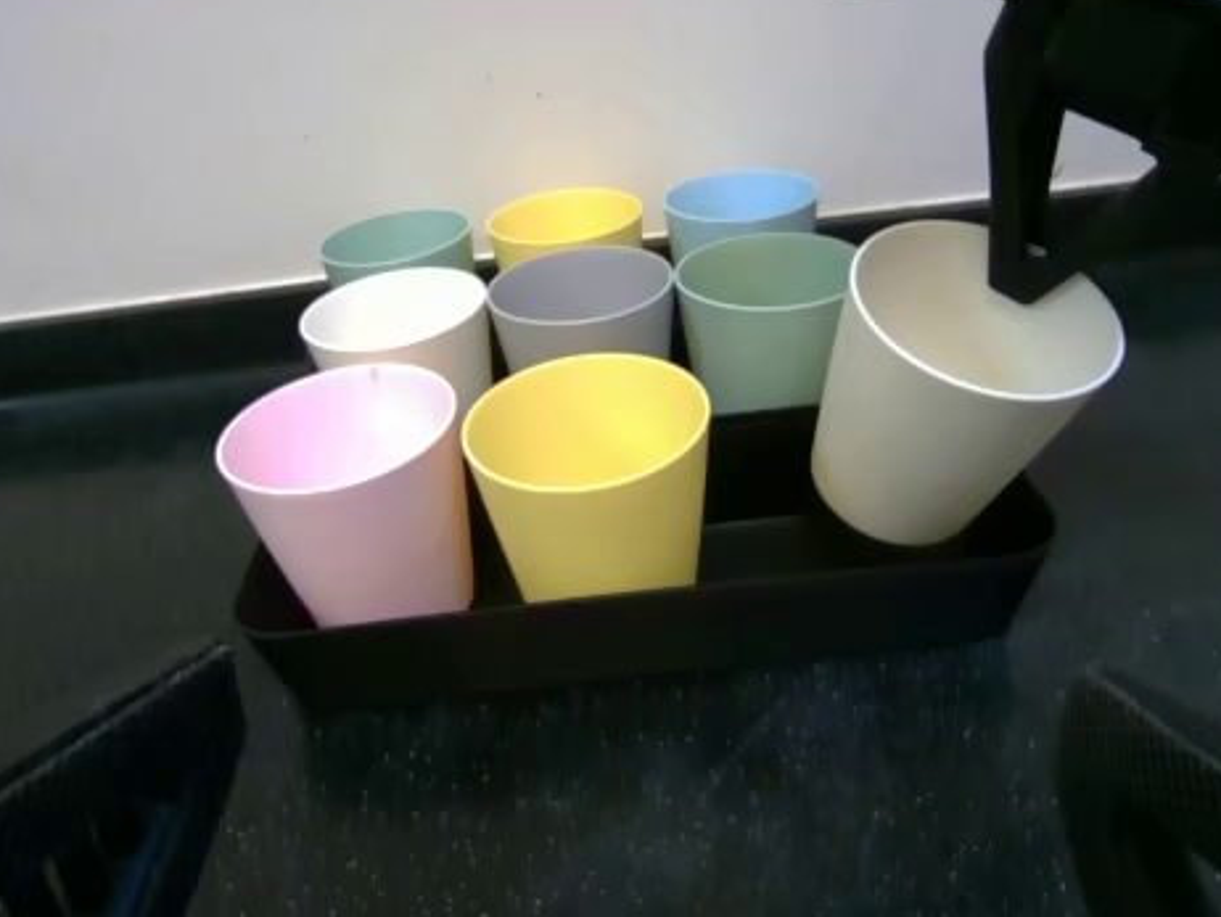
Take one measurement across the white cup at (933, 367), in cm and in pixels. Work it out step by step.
Actual size ≈ 7.2 cm
Opposite edges: (849, 283), (1028, 463)
Size in the image = sqrt((1028 - 849)^2 + (463 - 283)^2) = 254 px
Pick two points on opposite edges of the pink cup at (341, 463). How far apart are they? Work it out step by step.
Actual size ≈ 8.7 cm
Opposite edges: (330, 371), (360, 622)
Size in the image = sqrt((360 - 330)^2 + (622 - 371)^2) = 253 px
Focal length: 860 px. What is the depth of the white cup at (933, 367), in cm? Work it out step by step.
Depth = focal length * actual size / size in the image = 860 * 7.2 / 254 = 24.4 cm
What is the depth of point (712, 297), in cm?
37.2
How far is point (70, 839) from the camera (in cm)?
6.9
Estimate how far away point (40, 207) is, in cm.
47.5
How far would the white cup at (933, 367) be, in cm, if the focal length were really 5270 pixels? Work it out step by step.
Depth = focal length * actual size / size in the image = 5270 * 7.2 / 254 = 149.4 cm
